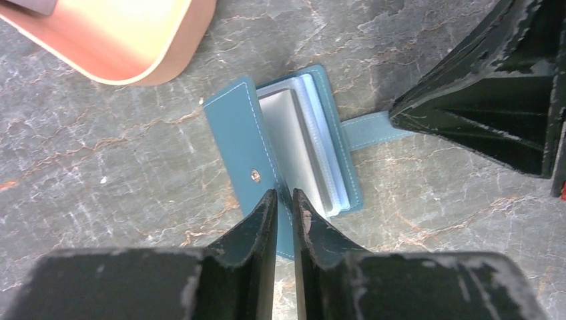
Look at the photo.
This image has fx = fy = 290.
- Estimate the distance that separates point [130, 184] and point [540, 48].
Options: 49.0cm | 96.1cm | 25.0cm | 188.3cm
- 25.0cm
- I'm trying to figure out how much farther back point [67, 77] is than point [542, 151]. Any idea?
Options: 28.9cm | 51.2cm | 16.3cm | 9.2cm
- 9.2cm
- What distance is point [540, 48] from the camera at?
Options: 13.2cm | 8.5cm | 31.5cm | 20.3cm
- 8.5cm
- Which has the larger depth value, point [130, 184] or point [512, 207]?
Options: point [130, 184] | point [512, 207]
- point [130, 184]
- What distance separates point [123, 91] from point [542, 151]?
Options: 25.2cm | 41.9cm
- 25.2cm
